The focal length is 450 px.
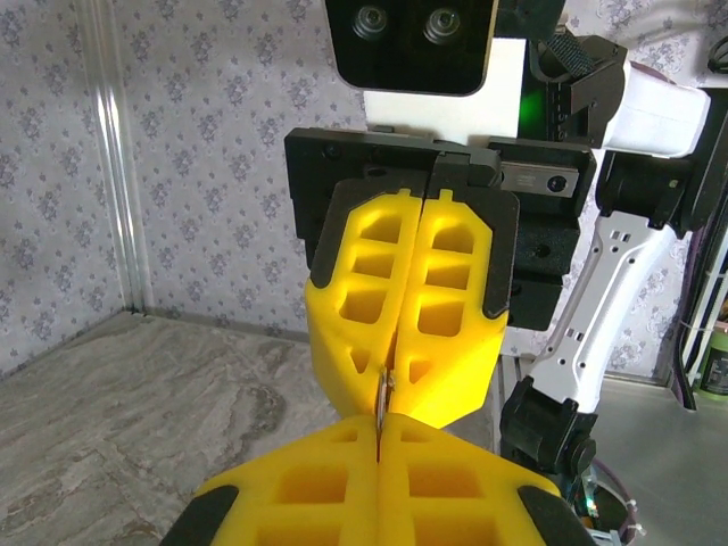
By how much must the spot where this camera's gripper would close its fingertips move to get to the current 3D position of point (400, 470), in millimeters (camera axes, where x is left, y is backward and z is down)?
(-4, 25, -5)

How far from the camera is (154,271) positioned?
927 millimetres

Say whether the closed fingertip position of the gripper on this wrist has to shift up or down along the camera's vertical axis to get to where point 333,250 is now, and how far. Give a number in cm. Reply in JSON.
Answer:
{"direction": "up", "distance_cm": 4.1}

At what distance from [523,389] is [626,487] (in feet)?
0.721

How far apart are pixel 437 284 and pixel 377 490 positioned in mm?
64

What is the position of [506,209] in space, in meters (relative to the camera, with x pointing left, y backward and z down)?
(-0.038, -0.122, -0.017)

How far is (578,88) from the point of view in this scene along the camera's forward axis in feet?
0.732

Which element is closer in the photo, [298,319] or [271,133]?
[271,133]

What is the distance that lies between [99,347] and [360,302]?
798mm

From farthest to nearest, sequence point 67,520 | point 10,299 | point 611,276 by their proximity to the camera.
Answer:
point 10,299
point 67,520
point 611,276

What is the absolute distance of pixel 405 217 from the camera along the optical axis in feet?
0.400

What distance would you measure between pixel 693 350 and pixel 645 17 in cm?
48.9

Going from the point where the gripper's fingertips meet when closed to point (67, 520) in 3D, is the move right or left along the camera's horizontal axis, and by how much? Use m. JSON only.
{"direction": "left", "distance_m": 0.311}

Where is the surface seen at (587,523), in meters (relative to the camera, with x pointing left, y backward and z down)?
(-0.240, -0.487, 0.276)

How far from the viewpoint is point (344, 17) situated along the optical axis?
113 mm

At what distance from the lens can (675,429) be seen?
63.1cm

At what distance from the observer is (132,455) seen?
537 mm

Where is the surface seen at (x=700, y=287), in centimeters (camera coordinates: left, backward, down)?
(-49.1, -65.5, 2.0)

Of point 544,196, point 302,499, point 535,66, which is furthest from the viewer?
point 535,66

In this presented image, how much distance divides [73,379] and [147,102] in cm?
48.8

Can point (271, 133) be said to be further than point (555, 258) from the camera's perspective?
Yes

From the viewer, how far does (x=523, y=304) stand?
0.163 metres

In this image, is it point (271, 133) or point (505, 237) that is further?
point (271, 133)

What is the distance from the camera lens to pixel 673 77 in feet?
1.975

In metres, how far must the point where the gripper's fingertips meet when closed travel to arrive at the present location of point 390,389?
0.012

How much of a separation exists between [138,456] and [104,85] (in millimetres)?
632

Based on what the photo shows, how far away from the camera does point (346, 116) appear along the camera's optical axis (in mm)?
729
